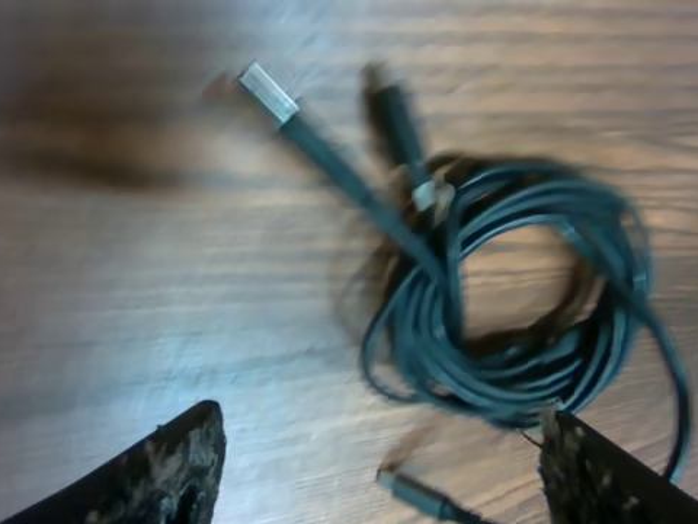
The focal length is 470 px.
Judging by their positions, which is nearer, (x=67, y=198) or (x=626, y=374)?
(x=67, y=198)

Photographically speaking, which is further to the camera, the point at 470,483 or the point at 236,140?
the point at 470,483

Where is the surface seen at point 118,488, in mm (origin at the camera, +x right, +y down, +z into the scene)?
(-30, 30, 65)

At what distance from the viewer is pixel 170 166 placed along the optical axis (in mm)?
128

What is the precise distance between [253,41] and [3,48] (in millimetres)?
54

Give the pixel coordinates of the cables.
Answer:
(490, 390)

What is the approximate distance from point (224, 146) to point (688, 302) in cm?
22.2

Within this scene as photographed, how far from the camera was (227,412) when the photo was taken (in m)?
0.161

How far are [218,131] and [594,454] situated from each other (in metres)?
0.113

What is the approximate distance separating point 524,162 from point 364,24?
0.069m

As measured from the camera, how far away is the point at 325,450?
18.0 centimetres

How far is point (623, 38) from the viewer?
152 millimetres

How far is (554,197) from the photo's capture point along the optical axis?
0.504 feet

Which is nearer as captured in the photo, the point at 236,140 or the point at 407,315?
the point at 236,140

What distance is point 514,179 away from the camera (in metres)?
0.154

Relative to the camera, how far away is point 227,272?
0.143m

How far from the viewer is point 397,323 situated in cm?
15.9

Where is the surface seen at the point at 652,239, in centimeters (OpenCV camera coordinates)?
(13.0, -1.0, 19.2)
